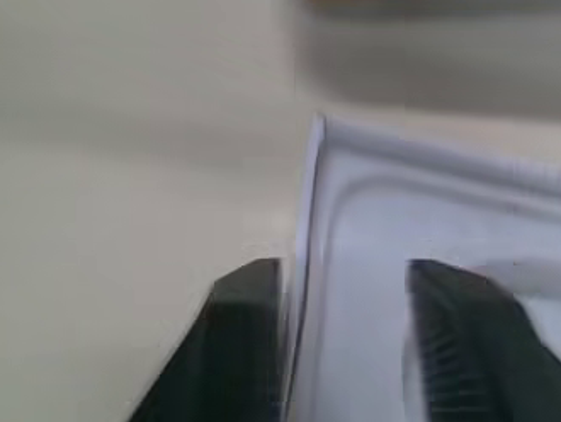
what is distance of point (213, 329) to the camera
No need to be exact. 8 centimetres
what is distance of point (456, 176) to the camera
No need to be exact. 12 centimetres
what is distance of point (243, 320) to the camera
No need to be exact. 8 centimetres
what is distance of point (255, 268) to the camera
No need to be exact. 9 centimetres
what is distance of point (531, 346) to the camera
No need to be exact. 7 centimetres
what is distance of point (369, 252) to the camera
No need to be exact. 11 centimetres
